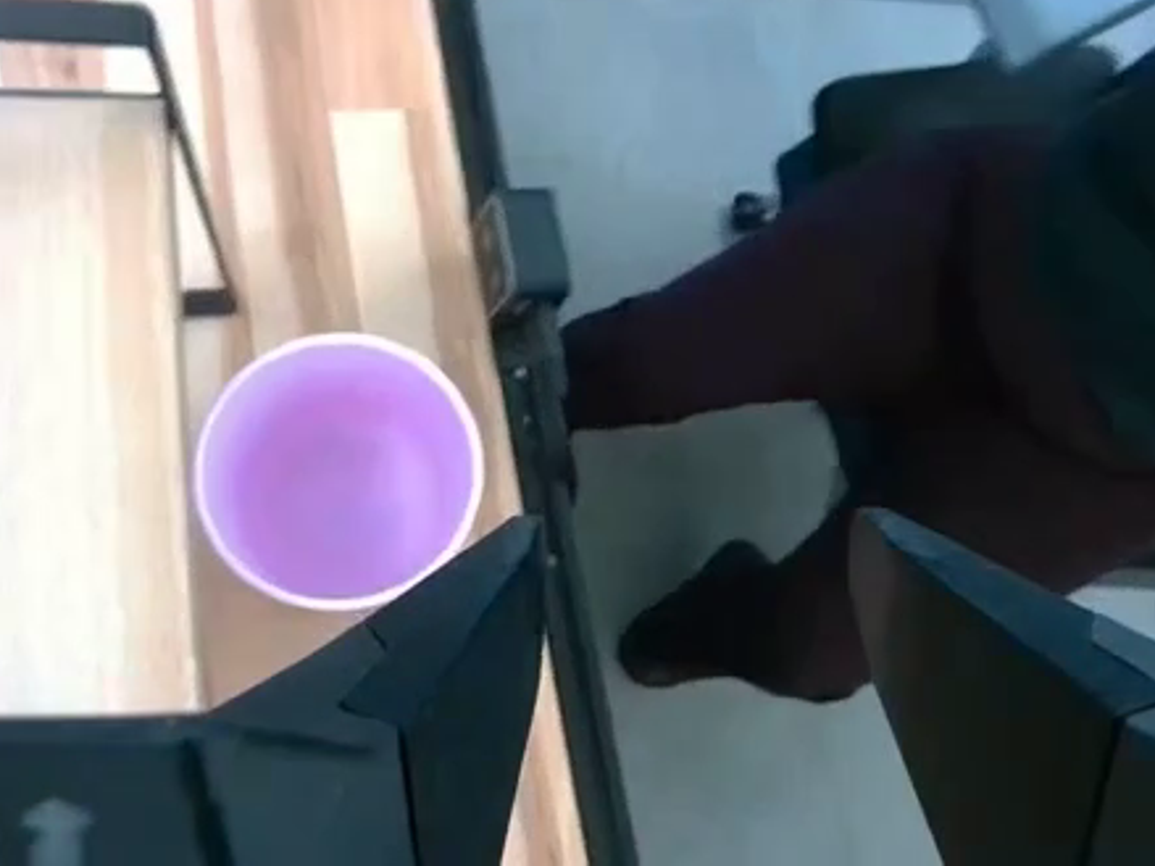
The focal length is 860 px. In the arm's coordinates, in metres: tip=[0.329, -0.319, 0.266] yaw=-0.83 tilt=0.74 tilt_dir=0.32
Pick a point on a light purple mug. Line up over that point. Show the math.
Light purple mug: pixel (340, 448)
Where the gripper would land: (499, 612)
Gap right in the image ≈ -0.039 m
Gap up in the image ≈ 0.073 m
Image right, in the arm's axes = (cos(yaw), sin(yaw)) = (cos(-0.83), sin(-0.83)) = (0.675, -0.738)
Image up, in the arm's axes = (-sin(yaw), cos(yaw)) = (0.738, 0.675)
Move = gap right * image right + gap up * image up = -0.039 * (0.675, -0.738) + 0.073 * (0.738, 0.675) = (0.028, 0.078) m
Goal = tip + move = (0.329, -0.319) + (0.028, 0.078) = (0.357, -0.241) m
Distance to move = sqrt(0.028^2 + 0.078^2) = 0.083 m
Lined up before moving (within 0.02 m)? 0.083 >= 0.02, so no
